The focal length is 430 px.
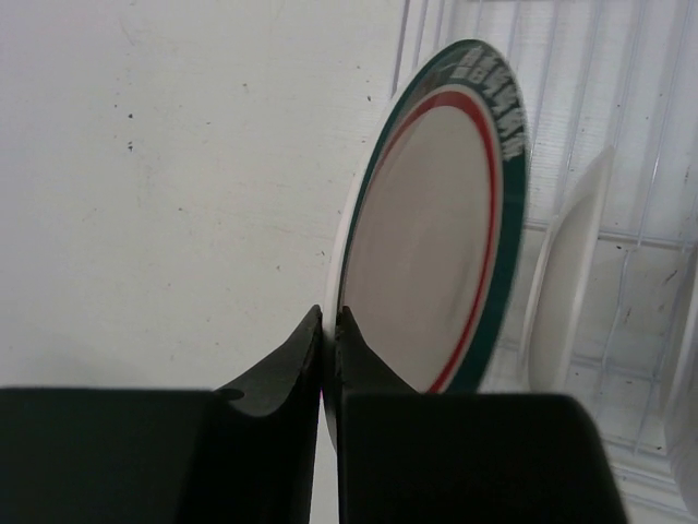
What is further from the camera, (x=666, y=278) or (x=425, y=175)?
(x=666, y=278)

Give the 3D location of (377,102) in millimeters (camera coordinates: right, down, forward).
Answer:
(28, -162, 414)

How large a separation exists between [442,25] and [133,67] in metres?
0.371

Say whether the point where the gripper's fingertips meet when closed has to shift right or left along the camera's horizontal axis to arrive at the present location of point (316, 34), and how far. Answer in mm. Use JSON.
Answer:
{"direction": "left", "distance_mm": 27}

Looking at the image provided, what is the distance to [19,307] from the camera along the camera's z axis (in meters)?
0.617

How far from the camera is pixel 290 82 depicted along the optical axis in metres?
0.444

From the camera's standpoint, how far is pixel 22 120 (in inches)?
23.16

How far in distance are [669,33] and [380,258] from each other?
13.26 inches

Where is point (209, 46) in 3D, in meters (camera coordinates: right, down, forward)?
(-0.156, -0.249, 0.475)

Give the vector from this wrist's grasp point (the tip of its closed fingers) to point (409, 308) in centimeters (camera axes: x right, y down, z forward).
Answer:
(3.3, 0.1, 4.3)

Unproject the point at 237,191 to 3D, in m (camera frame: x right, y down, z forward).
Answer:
(-0.125, -0.086, 0.475)

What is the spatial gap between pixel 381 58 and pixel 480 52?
273mm

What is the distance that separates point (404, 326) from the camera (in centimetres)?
19.1

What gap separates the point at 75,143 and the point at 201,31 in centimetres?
23.2

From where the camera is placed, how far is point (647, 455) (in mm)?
355

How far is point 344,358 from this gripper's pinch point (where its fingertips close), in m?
0.053

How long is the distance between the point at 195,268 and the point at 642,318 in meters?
0.452

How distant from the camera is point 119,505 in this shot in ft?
0.096

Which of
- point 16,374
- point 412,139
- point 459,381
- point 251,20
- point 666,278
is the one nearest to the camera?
point 412,139

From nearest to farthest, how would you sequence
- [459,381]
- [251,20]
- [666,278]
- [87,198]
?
[459,381] → [666,278] → [251,20] → [87,198]

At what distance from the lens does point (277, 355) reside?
0.099m

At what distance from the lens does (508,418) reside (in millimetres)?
33

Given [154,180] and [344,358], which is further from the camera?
[154,180]

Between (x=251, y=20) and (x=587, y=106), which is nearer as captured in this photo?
(x=587, y=106)

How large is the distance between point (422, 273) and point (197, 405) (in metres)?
0.168

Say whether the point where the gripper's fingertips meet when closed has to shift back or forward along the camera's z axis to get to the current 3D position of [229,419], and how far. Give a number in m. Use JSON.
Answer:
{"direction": "back", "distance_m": 0.110}

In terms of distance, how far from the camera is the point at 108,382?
563 mm
